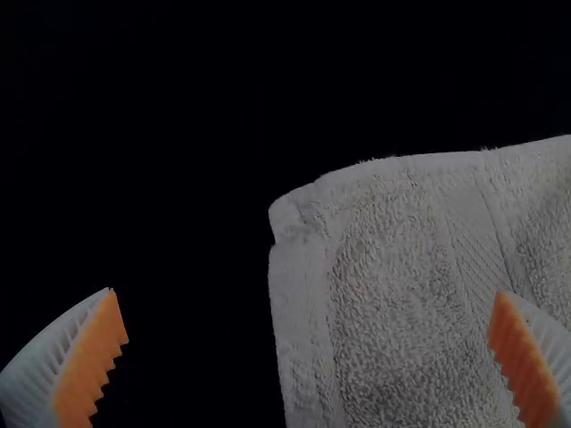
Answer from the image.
distance from camera to the surface at [351, 263]?
approximately 15.4 cm
How far apart are the surface at [445, 152] and the surface at [312, 316] in real space, point to point?
approximately 7.7 cm
Judging from the image, how far is the surface at [410, 161] from the surface at [538, 390]?
approximately 10.0 cm
checking depth order, the surface at [410, 161] or the surface at [538, 390] nearer the camera?
the surface at [538, 390]
In terms of distance from the camera, by what margin does the surface at [419, 248] exceed the surface at [62, 367]?
approximately 6.6 cm
Looking at this photo, what's the depth of the surface at [445, 152]?
approximately 17.3 cm
Estimate the camera's range to the surface at [312, 316].
approximately 14.8 cm
